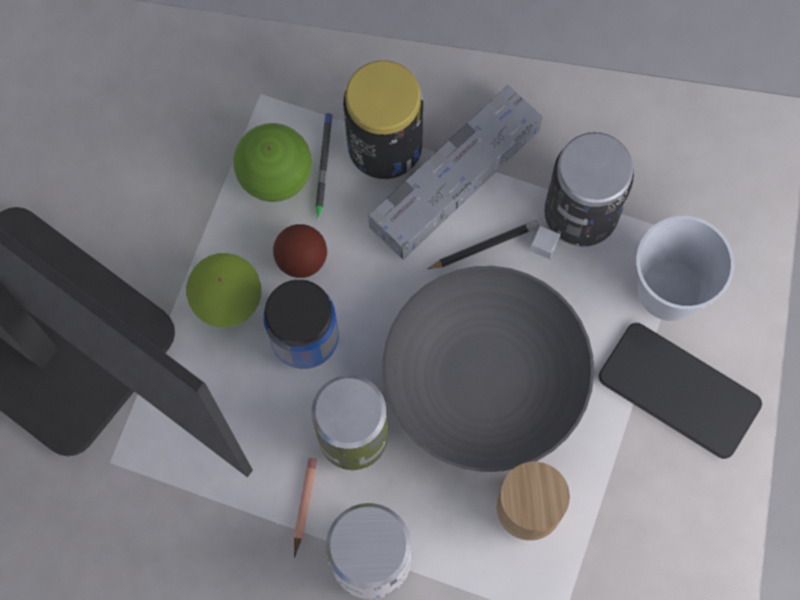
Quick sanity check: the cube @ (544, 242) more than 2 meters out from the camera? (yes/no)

no

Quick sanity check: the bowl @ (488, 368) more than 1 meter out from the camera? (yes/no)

yes

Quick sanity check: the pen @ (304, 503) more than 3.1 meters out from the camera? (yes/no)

no

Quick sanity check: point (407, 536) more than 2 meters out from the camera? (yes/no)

no

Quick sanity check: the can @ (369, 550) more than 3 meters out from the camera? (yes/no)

no

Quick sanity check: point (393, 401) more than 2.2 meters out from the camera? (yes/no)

no

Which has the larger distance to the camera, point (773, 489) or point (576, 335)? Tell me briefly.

point (773, 489)

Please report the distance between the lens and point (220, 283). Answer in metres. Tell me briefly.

Estimated at 1.52 meters.

